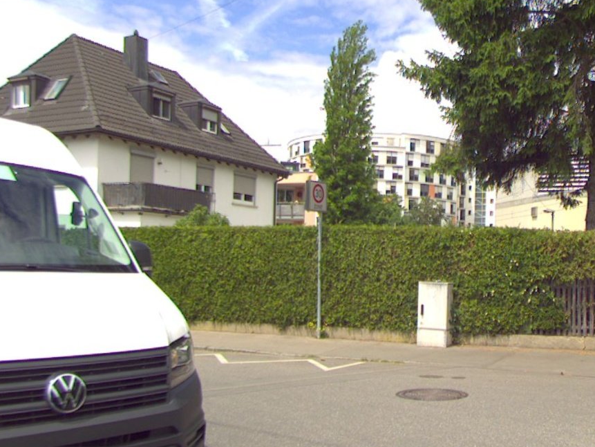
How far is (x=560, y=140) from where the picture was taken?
12.0 meters

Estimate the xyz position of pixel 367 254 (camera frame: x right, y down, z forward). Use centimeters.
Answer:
(143, 59, 1371)

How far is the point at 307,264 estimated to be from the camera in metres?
14.5

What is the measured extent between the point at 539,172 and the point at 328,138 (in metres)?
34.2

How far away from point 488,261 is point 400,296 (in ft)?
6.35

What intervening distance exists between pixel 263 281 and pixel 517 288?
5649 mm

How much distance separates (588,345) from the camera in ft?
37.1

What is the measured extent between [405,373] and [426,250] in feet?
13.5

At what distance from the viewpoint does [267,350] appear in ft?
41.6

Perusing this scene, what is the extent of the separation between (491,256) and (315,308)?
4023mm

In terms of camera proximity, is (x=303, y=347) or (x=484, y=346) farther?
(x=303, y=347)

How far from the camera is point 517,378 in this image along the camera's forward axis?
852cm

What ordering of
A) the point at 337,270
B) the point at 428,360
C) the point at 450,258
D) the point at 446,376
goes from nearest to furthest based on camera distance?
1. the point at 446,376
2. the point at 428,360
3. the point at 450,258
4. the point at 337,270

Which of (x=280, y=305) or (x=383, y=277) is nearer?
(x=383, y=277)

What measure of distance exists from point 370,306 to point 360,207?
119 feet

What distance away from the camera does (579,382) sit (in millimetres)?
8177

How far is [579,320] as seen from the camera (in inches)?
460

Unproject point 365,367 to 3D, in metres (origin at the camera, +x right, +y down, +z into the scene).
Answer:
(1.02, 2.08, 10.13)

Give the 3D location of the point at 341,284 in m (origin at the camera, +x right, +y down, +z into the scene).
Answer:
(0.93, 1.19, 14.03)

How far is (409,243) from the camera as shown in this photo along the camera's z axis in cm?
1320

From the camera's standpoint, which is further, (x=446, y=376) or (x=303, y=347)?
(x=303, y=347)

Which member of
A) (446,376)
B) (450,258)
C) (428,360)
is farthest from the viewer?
(450,258)

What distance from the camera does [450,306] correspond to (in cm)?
1249
